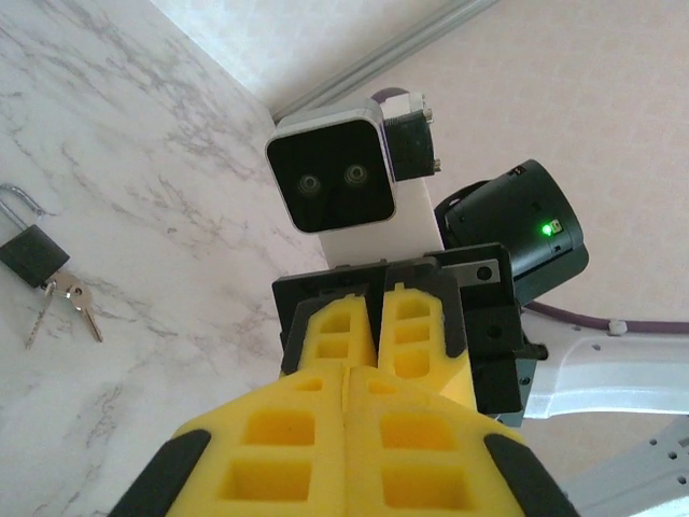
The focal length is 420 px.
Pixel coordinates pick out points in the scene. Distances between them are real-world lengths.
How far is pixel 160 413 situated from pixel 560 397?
0.860 ft

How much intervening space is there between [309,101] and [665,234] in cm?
68.7

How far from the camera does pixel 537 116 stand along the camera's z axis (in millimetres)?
746

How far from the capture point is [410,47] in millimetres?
833

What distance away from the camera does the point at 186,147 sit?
0.491 m

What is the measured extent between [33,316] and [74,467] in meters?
0.086

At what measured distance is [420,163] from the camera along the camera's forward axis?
0.513ft

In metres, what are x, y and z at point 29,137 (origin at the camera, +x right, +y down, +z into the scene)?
(-0.219, -0.083, 0.291)

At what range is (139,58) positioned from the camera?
0.485 meters

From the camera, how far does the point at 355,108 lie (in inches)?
5.77

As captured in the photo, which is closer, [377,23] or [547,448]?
[547,448]

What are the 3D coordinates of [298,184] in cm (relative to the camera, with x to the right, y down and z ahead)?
(-1.6, -2.6, 15.5)

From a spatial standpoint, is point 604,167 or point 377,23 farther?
point 377,23

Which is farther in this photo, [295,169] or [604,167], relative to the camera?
[604,167]

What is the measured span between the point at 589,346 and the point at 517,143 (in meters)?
0.572

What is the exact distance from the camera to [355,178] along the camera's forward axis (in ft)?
0.500

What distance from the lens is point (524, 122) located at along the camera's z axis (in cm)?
75.3
